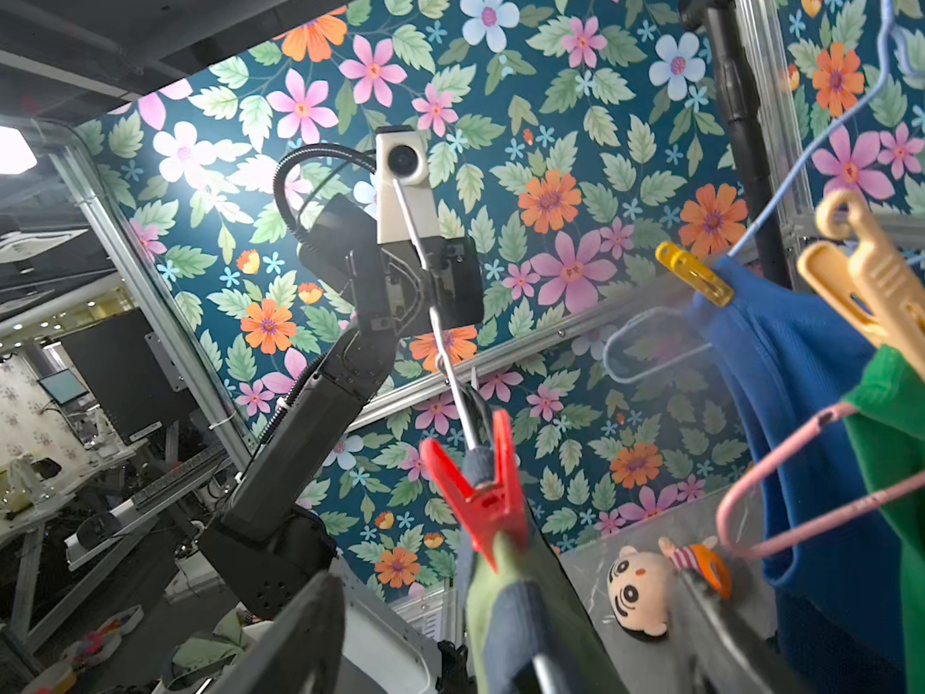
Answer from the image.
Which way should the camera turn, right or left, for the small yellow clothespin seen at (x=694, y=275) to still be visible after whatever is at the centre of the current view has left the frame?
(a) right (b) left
a
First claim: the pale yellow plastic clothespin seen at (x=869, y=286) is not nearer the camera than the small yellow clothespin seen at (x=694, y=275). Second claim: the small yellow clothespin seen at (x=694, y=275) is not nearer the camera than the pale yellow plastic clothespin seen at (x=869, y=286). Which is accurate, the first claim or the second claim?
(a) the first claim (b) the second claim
b
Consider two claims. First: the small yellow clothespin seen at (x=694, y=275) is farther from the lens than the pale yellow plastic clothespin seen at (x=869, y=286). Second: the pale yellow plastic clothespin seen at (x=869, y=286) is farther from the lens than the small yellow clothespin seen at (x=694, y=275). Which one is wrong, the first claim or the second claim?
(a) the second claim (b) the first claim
a
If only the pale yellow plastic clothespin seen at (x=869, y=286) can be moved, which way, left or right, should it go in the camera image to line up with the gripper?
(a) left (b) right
a
